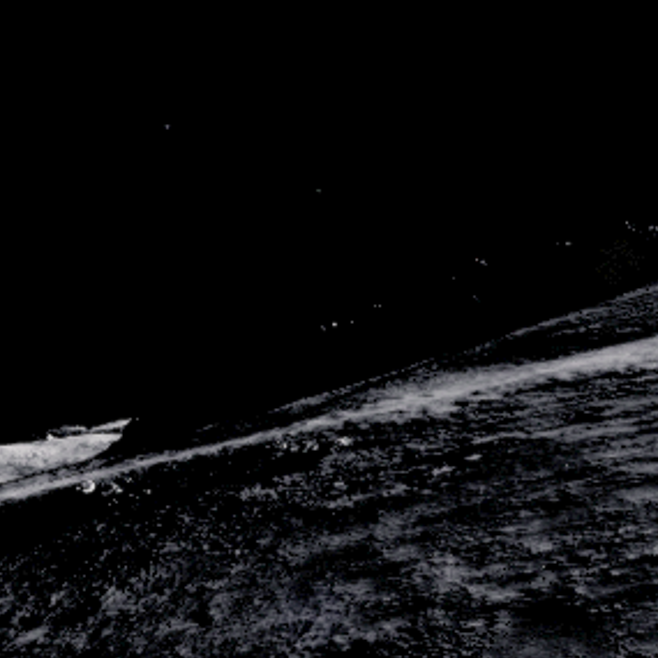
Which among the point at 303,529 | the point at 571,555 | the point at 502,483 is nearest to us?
the point at 571,555

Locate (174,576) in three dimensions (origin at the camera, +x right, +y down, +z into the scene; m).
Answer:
(-3.33, 5.66, 17.23)

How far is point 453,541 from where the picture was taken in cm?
1063

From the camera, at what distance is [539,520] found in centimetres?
981

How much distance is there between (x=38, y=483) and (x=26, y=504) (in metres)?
14.2

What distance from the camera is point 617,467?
11.0 meters

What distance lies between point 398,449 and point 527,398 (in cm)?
534

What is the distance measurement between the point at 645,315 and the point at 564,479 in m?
35.7

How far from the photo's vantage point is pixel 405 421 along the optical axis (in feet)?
91.0

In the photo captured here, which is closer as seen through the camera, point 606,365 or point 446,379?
point 606,365

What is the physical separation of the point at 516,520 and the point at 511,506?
3.02 feet

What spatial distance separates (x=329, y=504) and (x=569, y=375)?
1334cm

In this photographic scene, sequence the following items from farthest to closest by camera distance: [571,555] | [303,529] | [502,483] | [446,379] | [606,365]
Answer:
[446,379], [606,365], [303,529], [502,483], [571,555]

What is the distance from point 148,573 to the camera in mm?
18434

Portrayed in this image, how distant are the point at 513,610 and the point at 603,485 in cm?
404

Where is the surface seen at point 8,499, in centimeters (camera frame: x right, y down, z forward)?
(-1436, 826, 3760)

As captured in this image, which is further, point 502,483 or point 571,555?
point 502,483

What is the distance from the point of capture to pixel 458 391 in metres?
33.1

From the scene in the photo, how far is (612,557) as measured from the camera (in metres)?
7.16

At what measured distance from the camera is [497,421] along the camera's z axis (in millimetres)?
22033

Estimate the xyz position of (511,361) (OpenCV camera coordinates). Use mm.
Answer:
(10795, 1992, 42098)

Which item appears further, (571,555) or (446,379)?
(446,379)

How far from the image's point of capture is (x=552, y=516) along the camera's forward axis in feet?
32.0
